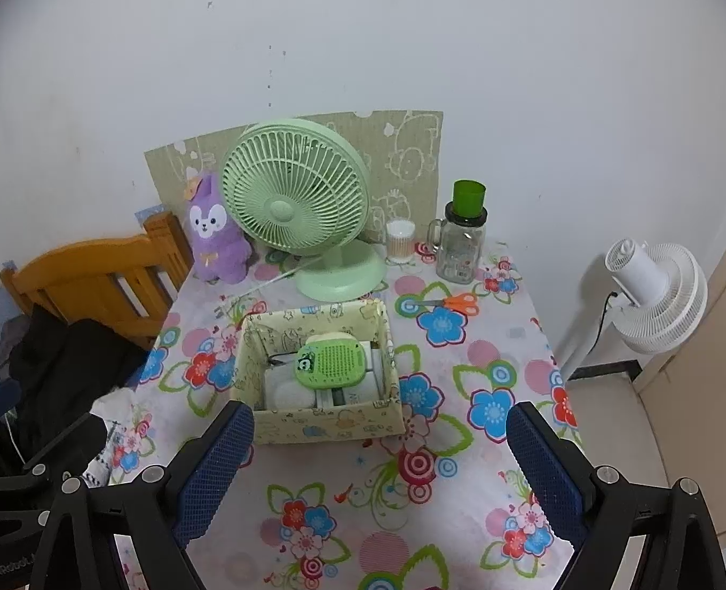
Say whether point (399, 31) sits closer to the lens than point (99, 336) does. Answer yes or no. yes
how far away is point (367, 467) from point (543, 409)
Report lengths in mm. Number only. 261
Tell me if point (410, 269) is farther away than point (487, 385). Answer yes or no. yes
I'd like to know the distance between point (410, 269) and point (99, 336). Report lengths in mm. Number only. 972
Would point (367, 467) be farther from the viewpoint than point (191, 275)? Answer yes or no. no
Range to point (543, 409), in mm? Number only. 398
